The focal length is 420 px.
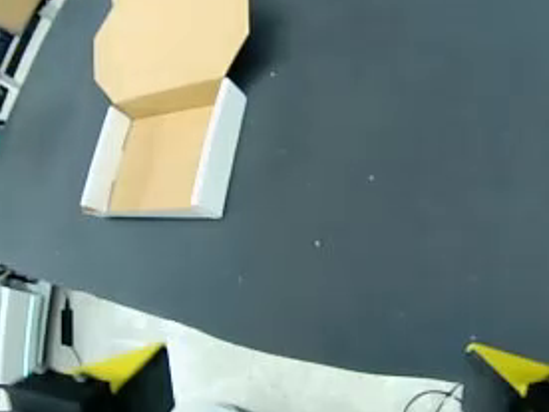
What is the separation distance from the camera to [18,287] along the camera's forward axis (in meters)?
1.615

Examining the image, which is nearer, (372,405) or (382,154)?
(382,154)

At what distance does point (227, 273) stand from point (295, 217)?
0.088m

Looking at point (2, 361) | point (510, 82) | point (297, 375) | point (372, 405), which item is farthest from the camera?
point (2, 361)

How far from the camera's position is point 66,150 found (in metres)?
0.637

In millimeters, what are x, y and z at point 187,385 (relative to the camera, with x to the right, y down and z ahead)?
(-295, 591, 1274)

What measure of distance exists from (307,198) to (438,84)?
6.37 inches

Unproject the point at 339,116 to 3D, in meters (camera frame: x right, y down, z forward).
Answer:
(0.062, -0.086, 0.392)

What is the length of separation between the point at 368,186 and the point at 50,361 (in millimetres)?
1916

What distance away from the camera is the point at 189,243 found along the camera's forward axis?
1.439 ft

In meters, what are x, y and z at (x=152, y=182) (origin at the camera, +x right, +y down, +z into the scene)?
(-0.149, -0.028, 0.493)

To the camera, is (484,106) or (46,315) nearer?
(484,106)

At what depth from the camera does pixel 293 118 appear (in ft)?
1.371

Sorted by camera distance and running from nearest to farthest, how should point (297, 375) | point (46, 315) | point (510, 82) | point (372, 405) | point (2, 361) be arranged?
point (510, 82) < point (372, 405) < point (297, 375) < point (2, 361) < point (46, 315)

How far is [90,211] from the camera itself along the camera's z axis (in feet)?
1.683

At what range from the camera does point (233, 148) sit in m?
0.442

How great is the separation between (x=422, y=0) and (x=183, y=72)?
0.275 m

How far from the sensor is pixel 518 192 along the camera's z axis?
0.291 meters

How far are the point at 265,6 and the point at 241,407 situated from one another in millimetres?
1086

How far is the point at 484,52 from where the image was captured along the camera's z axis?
33.4cm

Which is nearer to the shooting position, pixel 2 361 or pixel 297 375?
pixel 297 375

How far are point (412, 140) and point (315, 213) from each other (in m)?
0.110

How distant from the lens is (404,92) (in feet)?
1.197
